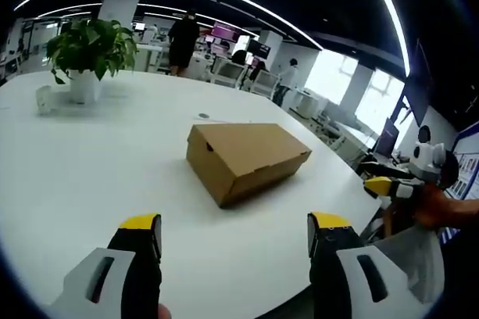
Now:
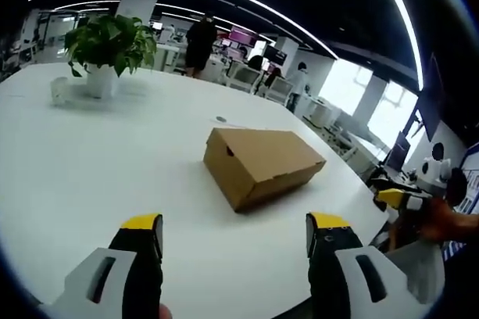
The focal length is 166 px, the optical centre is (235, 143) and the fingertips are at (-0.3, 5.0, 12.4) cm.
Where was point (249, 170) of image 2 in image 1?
[229, 164]
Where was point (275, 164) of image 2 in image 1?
[257, 157]
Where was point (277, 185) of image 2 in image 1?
[259, 179]
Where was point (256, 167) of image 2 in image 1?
[237, 161]
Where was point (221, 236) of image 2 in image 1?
[207, 233]
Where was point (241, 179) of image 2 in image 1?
[222, 174]
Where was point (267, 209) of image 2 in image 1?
[252, 203]
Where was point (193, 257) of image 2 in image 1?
[181, 256]
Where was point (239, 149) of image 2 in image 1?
[219, 144]
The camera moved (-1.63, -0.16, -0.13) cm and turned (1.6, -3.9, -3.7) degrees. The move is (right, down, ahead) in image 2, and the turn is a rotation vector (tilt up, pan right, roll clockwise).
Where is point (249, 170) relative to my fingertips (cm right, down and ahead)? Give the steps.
Match in image 1: (229, 164)
Lens distortion: small
Without the rotation = (229, 164) rotated by (-1.6, 3.9, 3.7) degrees = (239, 169)
Shift in x = 239 - 249 = -10 px
Pixels from centre = 239 - 235 = 4 px
Depth = (focal length · move right - pixels from centre · move ahead) / shift = (166 · (-1.63) - 4 · (-0.13)) / (-10) = (-270.58 - (-0.52)) / (-10) = -270.06 / (-10) = 27.0 cm
Right of the camera = (x - centre x) · depth / focal length = (249 - 235) · 27.0 / 166 = 2.3 cm
Down from the camera = (y - centre y) · depth / focal length = (170 - 143) · 27.0 / 166 = 4.4 cm
Offset = (right, down, depth) - fingertips = (2.3, 4.4, 27.0) - (-0.3, 5.0, 12.4) = (2.6, -0.6, 14.6) cm
Between the fingers? no
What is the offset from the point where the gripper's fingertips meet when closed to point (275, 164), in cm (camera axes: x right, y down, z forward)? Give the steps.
Match in image 1: (257, 157)
Lens distortion: small
Without the rotation = (257, 157) rotated by (-1.6, 3.9, 3.7) degrees = (268, 164)
Shift in x = 268 - 275 = -7 px, too small to triangulate
Depth by eye ≈ 30.7 cm
Right of the camera ≈ 7.5 cm
Down from the camera ≈ 4.0 cm
Offset = (right, down, depth) - fingertips = (7.5, 4.0, 30.7) - (-0.3, 5.0, 12.4) = (7.8, -1.0, 18.3) cm
Between the fingers? no
